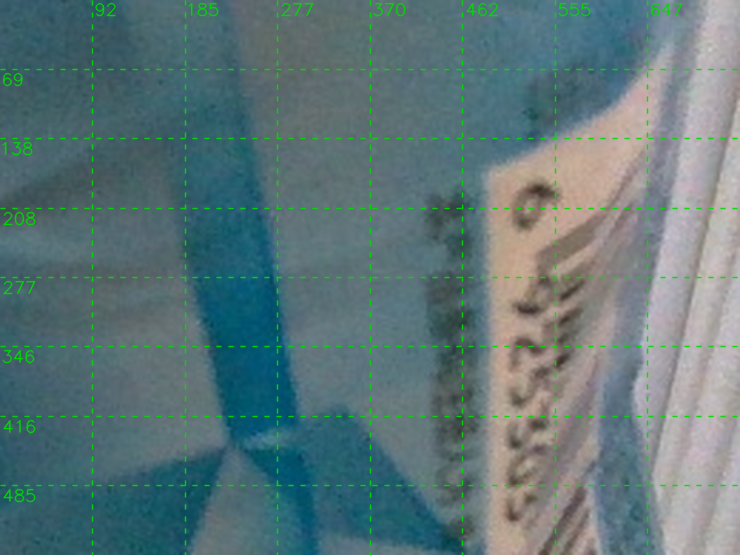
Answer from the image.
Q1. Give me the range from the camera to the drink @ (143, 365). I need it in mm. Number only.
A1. 58

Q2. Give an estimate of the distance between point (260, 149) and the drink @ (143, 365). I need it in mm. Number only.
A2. 13

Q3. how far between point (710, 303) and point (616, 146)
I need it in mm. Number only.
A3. 496

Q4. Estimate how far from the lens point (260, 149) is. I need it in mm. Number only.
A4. 57

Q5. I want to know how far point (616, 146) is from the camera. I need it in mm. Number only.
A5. 65

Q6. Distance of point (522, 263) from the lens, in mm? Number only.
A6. 63

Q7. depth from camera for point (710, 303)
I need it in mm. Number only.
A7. 540

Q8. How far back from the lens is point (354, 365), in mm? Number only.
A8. 61

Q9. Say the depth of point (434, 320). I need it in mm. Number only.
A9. 61

